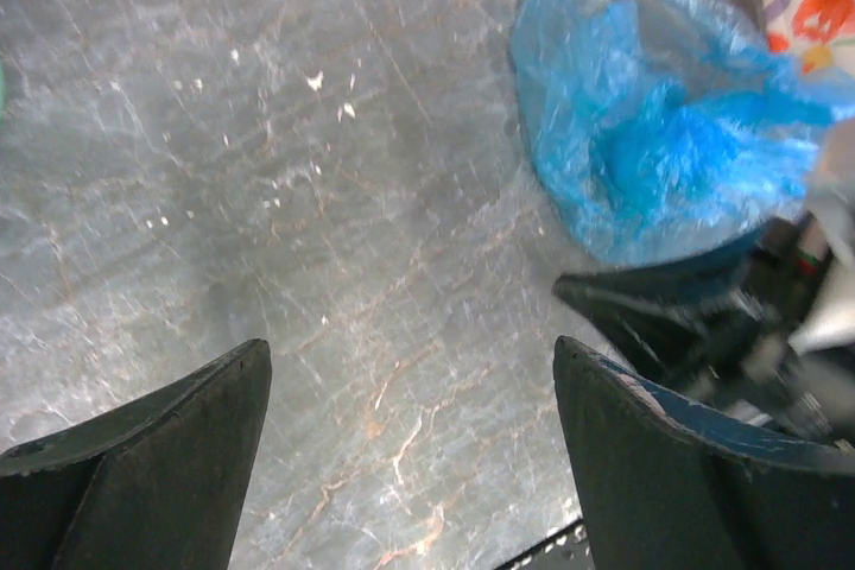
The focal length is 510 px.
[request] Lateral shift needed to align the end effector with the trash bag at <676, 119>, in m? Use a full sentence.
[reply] The off-center distance of the trash bag at <676, 119> from the gripper centerline is 0.190 metres to the right.
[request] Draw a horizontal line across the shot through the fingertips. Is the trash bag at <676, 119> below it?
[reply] No.
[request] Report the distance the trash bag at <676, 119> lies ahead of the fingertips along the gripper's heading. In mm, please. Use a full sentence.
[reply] Along the gripper's pointing direction, the trash bag at <676, 119> lies ahead of the fingertips by 243 millimetres.
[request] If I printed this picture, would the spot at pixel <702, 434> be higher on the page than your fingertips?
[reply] No.
